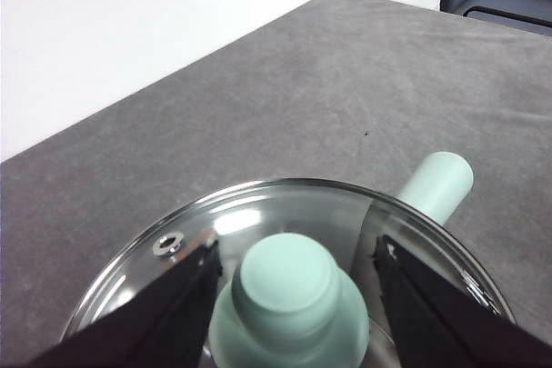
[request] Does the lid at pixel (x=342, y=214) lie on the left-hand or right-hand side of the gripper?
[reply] Right.
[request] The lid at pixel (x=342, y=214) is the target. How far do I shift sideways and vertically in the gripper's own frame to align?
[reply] 20 millimetres to the right and 26 millimetres down.
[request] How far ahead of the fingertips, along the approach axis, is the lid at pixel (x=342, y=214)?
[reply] 68 millimetres.
